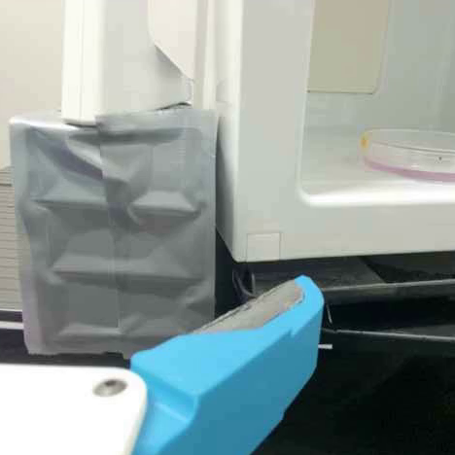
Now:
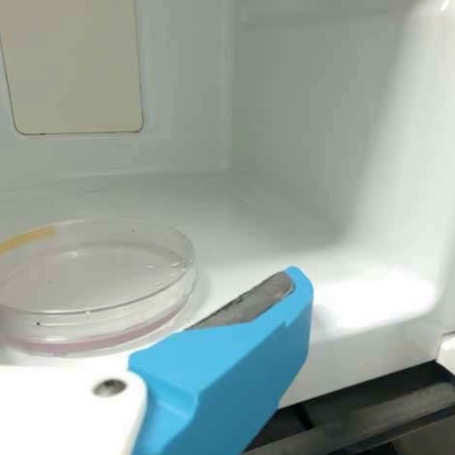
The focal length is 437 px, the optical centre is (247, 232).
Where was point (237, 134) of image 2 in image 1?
[447, 96]
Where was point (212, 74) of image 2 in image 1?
[434, 47]
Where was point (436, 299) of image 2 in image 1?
out of view
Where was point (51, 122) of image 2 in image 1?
[311, 80]
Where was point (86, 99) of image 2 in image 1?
[338, 63]
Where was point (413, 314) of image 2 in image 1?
out of view
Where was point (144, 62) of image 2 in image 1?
[386, 36]
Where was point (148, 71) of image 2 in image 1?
[387, 43]
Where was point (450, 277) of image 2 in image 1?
out of view
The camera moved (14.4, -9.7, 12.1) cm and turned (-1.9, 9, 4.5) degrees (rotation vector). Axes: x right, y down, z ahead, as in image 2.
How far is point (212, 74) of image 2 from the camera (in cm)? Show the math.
Same point in image 1: (434, 47)
Lens distortion: small
Corrected for the turn = (434, 47) rotated by (1.9, -9, -4.5) degrees = (345, 28)
Parallax in x = 345 - 212 = 133 px
Pixels from centre = 345 - 247 = 98 px
Depth = (focal length · move right - pixels from centre · move ahead) / parallax = (437 · 14.4 - 98 · 12.1) / 133 = (6292.8 - 1185.8) / 133 = 5107 / 133 = 38.4 cm
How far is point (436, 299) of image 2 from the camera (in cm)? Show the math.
Same point in image 1: out of view, so can't triangulate
Depth by eye ≈ 20.6 cm
